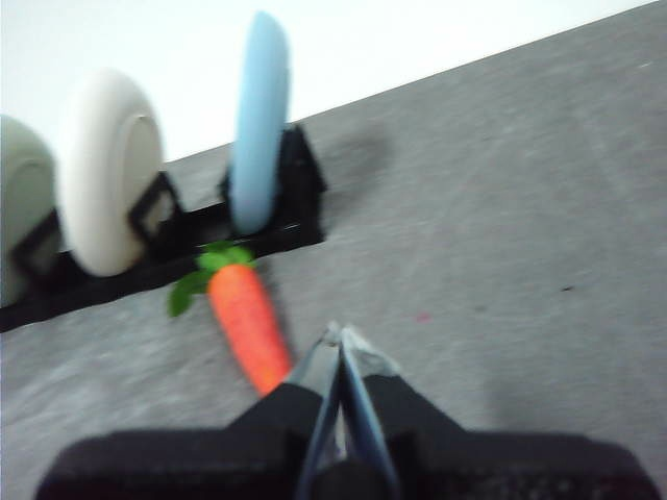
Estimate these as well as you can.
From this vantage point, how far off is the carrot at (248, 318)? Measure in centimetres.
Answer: 32.0 cm.
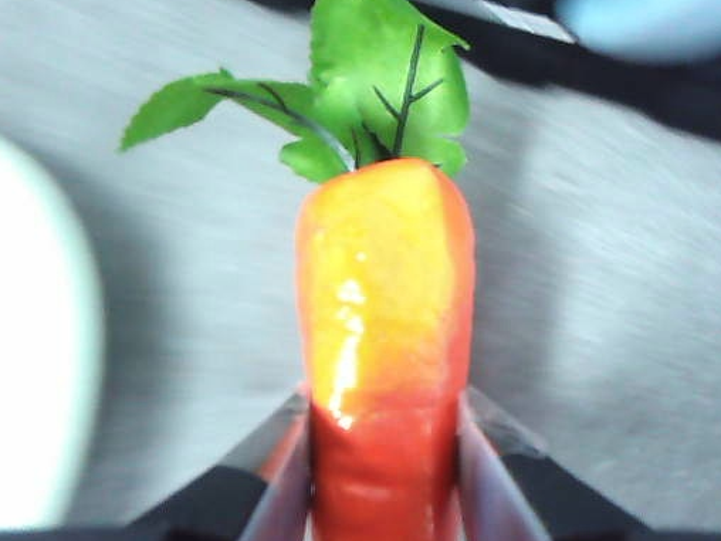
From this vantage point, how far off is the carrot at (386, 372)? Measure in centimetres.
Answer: 11.5 cm.
